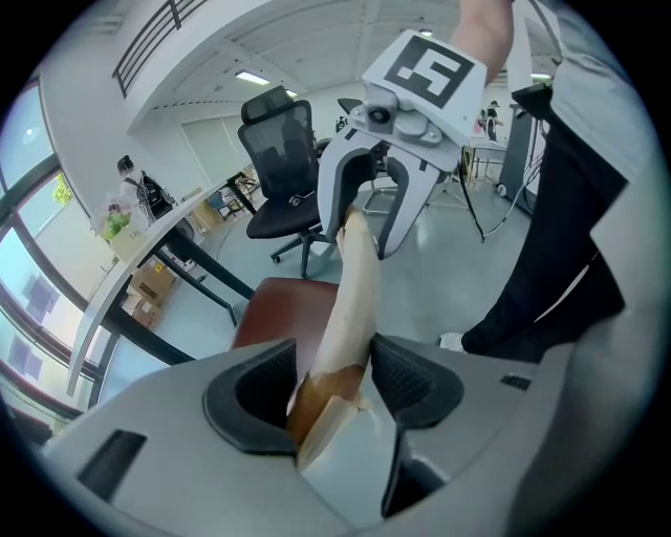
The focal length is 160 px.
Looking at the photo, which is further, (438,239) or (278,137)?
(438,239)

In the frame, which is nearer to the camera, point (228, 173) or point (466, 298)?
point (466, 298)

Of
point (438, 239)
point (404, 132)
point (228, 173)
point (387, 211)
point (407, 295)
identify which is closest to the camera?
point (404, 132)

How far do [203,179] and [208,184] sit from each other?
141mm

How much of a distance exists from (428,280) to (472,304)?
27.8 centimetres

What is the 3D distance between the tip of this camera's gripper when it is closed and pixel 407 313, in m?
0.761

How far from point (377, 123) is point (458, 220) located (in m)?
1.416

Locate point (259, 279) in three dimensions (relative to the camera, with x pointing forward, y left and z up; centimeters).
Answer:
(117.8, 58.1, -11.4)

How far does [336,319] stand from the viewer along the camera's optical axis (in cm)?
8.9

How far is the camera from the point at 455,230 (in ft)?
3.348

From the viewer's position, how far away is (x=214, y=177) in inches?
115.99

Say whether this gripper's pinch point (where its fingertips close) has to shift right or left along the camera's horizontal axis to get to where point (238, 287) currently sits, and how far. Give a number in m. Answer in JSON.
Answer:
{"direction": "left", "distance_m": 0.449}

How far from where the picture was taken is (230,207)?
10.062 ft

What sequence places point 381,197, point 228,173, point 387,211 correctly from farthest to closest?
point 228,173 → point 381,197 → point 387,211

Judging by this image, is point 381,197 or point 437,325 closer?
point 437,325

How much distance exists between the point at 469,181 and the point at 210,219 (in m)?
4.246

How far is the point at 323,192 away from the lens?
0.137 meters

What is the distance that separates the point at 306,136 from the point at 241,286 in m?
0.971

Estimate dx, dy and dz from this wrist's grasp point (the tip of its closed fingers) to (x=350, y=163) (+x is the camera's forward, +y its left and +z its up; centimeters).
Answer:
(2.4, -0.9, 15.0)

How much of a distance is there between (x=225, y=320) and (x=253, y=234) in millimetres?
684

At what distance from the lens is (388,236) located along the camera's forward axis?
0.123 meters

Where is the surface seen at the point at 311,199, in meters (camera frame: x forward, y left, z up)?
(0.878, 0.123, 0.383)

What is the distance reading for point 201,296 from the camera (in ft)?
4.045

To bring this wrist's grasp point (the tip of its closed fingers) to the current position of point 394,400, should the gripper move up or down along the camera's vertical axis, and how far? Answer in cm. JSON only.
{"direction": "down", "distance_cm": 1.9}

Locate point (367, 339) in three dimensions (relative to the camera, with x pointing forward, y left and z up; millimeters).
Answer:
(87, -20, -44)

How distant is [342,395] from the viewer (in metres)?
0.075

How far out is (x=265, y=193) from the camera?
1043 mm
